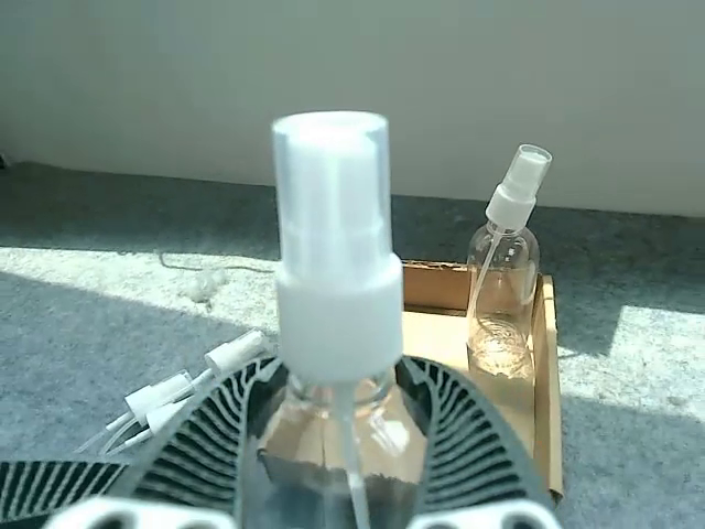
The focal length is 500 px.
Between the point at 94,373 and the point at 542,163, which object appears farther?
the point at 94,373

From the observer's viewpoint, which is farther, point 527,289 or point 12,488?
point 527,289

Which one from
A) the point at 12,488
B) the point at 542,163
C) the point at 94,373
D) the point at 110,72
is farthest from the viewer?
the point at 110,72

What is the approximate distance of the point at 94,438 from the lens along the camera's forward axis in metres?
0.325

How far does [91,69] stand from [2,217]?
0.654 ft

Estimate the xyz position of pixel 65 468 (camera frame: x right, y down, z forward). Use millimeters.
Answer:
(-79, 54, 132)

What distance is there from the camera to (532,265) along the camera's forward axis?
0.946ft

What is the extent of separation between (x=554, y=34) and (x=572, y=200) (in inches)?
5.69

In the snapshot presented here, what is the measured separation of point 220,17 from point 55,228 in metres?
0.286

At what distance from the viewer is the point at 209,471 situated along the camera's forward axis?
0.082 metres

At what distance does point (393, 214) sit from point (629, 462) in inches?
11.15

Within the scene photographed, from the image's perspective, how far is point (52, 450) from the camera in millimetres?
322

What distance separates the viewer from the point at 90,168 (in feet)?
2.054

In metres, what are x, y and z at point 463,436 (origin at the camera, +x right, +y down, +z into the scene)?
(0.018, 0.031, 0.090)

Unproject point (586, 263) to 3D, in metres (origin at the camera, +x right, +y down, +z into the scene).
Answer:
(0.174, -0.001, 0.392)

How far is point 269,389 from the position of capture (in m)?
0.106

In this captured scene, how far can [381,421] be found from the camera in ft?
0.336

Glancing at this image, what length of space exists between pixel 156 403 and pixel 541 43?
0.370m

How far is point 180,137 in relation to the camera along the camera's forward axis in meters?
0.545

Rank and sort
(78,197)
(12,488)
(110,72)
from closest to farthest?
1. (12,488)
2. (110,72)
3. (78,197)

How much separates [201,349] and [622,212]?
0.370m

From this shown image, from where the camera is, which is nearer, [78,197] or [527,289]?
[527,289]

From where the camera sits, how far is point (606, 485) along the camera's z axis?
263 mm
